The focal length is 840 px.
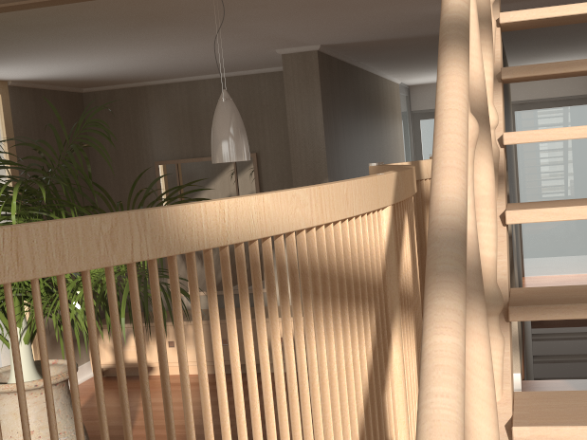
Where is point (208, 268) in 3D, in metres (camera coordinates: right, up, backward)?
(-0.09, -0.05, -0.92)

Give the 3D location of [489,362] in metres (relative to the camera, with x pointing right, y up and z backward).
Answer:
(0.26, -0.19, -1.10)

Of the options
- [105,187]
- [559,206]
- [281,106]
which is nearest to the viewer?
[559,206]

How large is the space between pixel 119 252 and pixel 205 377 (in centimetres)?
18

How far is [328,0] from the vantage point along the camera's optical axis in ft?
13.2

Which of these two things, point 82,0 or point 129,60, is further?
point 129,60

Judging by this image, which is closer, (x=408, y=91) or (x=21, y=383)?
(x=21, y=383)

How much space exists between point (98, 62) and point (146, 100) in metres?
1.57

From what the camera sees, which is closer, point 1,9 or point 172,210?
point 172,210

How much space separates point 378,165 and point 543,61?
676cm

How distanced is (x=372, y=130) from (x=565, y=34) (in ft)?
6.39

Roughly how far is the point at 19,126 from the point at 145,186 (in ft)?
4.03

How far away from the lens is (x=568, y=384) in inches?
218

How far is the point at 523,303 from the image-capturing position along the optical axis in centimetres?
163

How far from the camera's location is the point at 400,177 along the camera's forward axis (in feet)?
4.63

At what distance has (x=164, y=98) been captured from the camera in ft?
23.4

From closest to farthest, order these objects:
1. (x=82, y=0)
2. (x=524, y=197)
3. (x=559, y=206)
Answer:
1. (x=559, y=206)
2. (x=82, y=0)
3. (x=524, y=197)

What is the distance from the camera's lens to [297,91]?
226 inches

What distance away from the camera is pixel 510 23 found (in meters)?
2.39

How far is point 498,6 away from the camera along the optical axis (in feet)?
8.16

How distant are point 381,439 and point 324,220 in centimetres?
38

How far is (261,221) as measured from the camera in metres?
0.97

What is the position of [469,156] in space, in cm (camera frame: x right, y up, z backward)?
(23, 8, -108)
